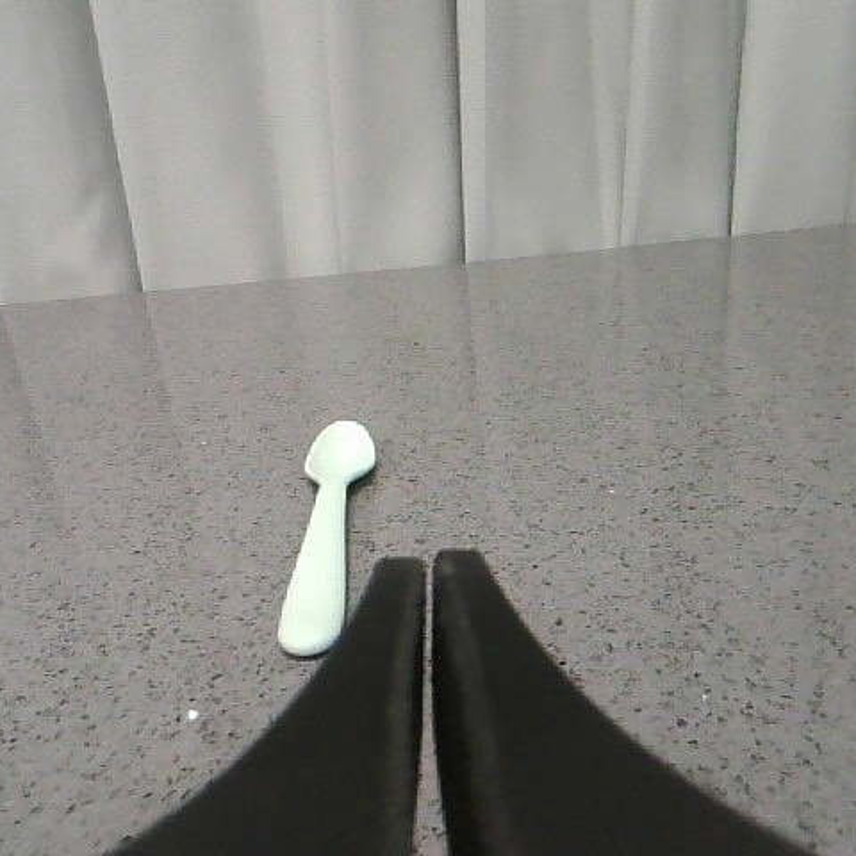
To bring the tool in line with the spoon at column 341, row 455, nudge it left.
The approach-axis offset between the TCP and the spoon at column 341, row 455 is 266 millimetres.
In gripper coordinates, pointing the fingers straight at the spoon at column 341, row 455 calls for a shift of 33 millimetres left and 105 millimetres down.
